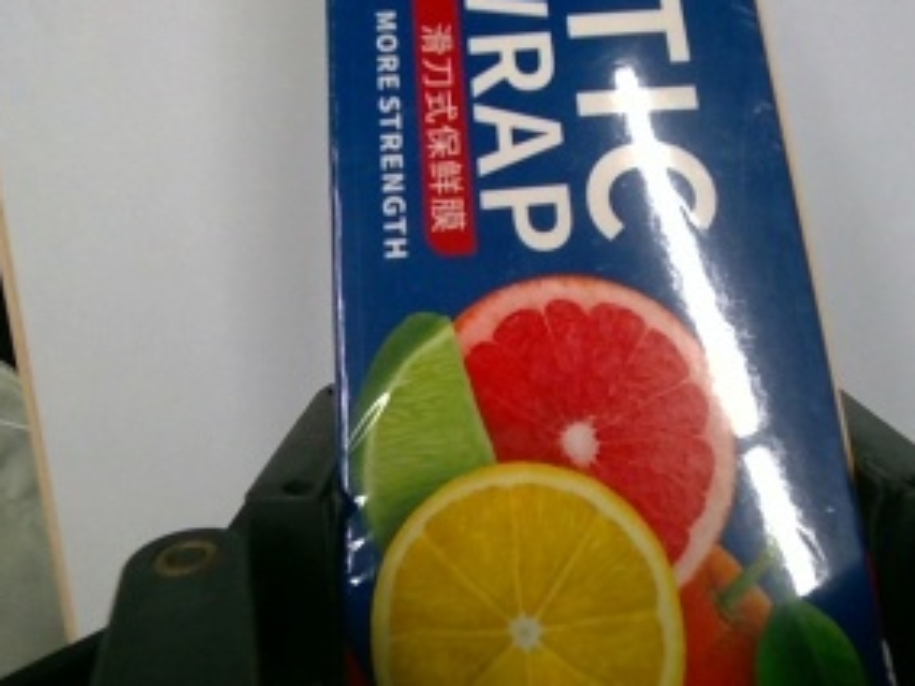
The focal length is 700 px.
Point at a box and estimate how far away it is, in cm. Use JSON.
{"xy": [610, 587], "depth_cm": 7.2}
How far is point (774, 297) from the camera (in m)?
0.081
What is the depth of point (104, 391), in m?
0.187
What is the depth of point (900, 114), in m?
0.192
